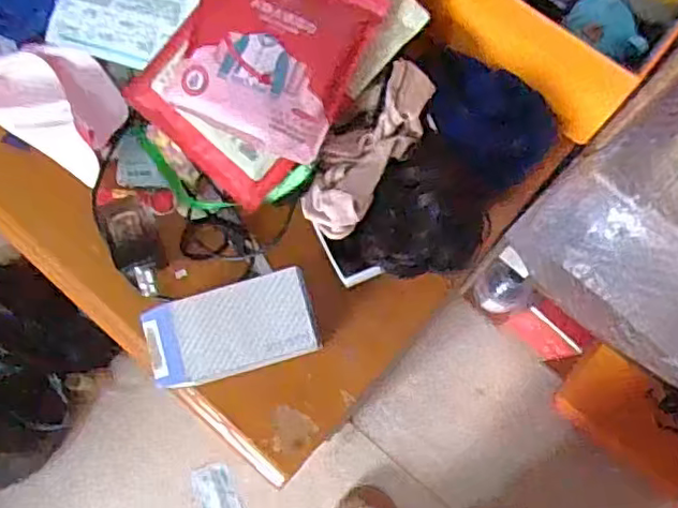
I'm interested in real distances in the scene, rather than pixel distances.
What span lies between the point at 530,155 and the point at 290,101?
202mm

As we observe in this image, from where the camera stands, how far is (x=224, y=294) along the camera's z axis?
49.0 cm

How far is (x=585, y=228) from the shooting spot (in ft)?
1.652

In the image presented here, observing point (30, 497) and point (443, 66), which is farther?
point (30, 497)

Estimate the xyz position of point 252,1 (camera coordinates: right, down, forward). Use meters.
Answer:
(-0.059, -0.172, 0.463)

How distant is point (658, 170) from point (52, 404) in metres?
0.962

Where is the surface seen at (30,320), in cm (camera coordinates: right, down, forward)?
(-48.9, 10.6, 104.9)

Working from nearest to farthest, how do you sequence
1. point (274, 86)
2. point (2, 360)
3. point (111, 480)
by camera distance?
point (274, 86), point (2, 360), point (111, 480)

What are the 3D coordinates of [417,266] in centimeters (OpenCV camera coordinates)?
(5.6, 0.9, 47.5)

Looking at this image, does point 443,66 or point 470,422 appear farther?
point 470,422

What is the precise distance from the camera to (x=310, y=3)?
46.6 cm

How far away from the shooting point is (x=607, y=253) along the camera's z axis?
50.2 cm

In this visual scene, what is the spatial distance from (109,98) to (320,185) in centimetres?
20.5

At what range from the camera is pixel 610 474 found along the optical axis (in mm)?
1078

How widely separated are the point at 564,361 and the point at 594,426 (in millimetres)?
114

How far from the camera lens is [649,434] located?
1.054 metres

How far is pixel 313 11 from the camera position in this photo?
464mm

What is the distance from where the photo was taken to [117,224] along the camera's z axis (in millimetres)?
510

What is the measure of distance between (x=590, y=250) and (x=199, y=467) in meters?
0.827

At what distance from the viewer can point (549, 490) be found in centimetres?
110.5

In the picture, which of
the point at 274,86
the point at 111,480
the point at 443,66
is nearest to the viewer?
the point at 274,86

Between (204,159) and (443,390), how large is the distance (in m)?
0.779

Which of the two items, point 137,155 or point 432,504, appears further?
point 432,504
